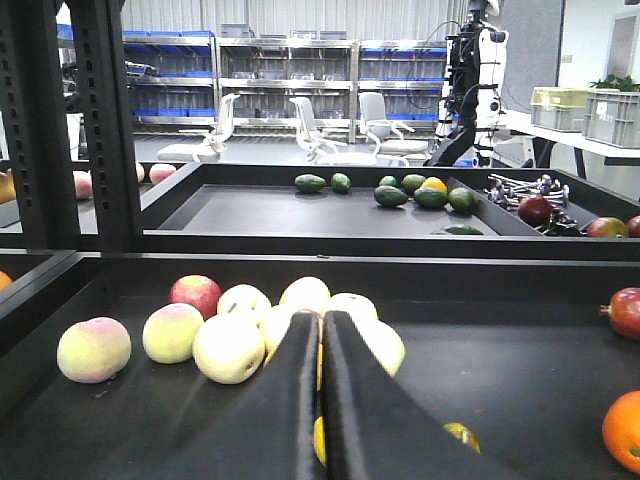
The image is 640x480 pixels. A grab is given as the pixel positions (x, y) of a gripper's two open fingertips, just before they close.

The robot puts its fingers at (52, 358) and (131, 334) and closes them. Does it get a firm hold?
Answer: Yes

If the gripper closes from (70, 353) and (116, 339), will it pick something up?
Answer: No

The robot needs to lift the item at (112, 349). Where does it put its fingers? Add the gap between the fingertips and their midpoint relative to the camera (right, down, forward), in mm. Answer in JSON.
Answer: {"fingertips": [[52, 357], [132, 335]], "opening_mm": 90, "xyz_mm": [-271, 148, 608]}

